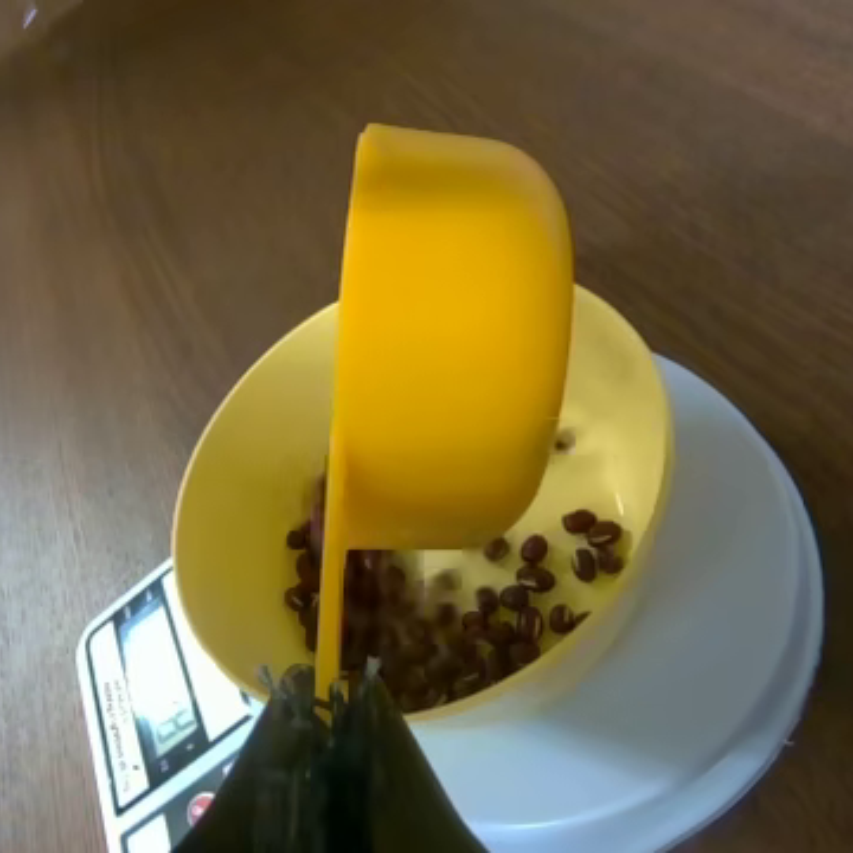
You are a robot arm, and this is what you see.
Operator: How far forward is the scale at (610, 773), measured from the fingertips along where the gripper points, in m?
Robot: 0.047 m in the pointing direction.
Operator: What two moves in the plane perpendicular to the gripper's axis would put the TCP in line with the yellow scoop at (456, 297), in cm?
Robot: The in-plane displacement from the gripper axis to the yellow scoop at (456, 297) amounts to 1.6 cm right and 4.2 cm up.
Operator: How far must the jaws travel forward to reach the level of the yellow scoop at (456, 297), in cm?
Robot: 3.5 cm along the approach axis.
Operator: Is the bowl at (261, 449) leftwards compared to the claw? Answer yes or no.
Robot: yes
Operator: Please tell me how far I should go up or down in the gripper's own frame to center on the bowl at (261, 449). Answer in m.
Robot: For the arm to point straight at the bowl at (261, 449), its up/down shift in the tool frame is 0.026 m down.
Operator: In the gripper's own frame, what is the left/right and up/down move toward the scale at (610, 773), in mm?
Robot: The alignment correction needed for the scale at (610, 773) in gripper coordinates is 58 mm right and 66 mm down.
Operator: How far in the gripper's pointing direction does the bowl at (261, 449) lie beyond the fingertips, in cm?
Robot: About 12.4 cm, forward only.
